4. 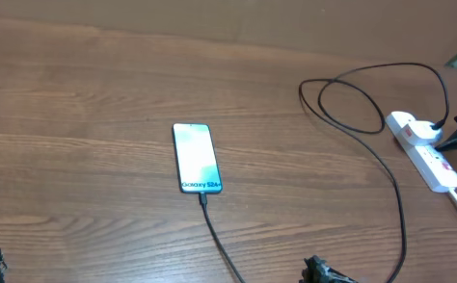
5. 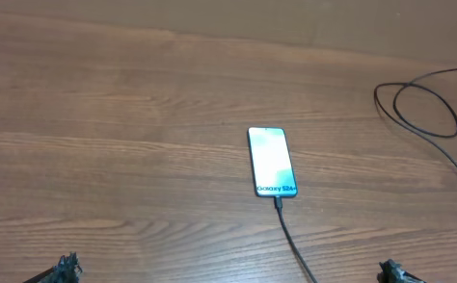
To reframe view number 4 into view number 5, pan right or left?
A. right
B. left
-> B. left
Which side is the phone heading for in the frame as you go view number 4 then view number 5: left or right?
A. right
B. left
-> A. right
